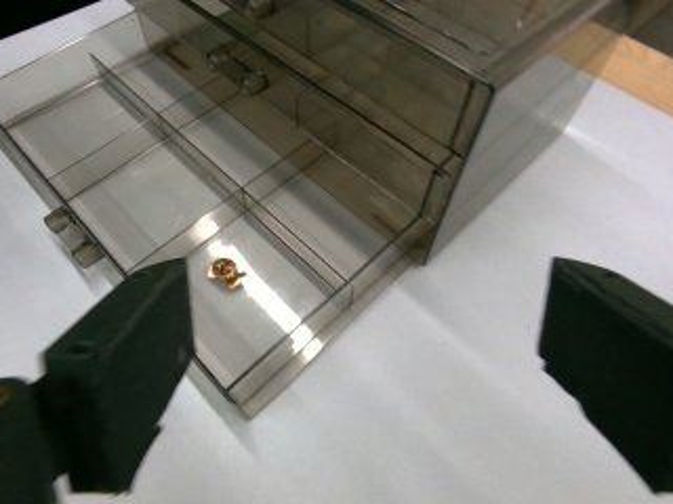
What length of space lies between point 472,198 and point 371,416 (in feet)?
0.33

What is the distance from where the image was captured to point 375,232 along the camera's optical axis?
0.23m

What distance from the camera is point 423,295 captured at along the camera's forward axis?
21.0 cm

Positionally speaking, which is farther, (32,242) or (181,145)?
(181,145)

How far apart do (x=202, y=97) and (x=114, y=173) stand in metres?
0.07

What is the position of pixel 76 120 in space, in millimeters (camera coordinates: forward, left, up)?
(263, 152, 77)

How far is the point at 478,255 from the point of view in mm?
222

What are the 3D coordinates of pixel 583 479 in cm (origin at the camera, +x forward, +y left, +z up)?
(17.1, -9.2, -8.5)

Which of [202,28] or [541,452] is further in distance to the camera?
[202,28]

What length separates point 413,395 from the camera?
0.19 meters

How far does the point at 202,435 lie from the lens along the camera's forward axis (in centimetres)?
17.5

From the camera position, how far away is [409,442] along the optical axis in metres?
0.18

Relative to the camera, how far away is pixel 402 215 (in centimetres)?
20.1

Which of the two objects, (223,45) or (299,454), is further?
(223,45)

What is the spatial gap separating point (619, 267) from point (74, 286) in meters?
0.26

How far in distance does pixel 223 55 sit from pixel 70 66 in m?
0.12

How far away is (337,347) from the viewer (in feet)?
0.64
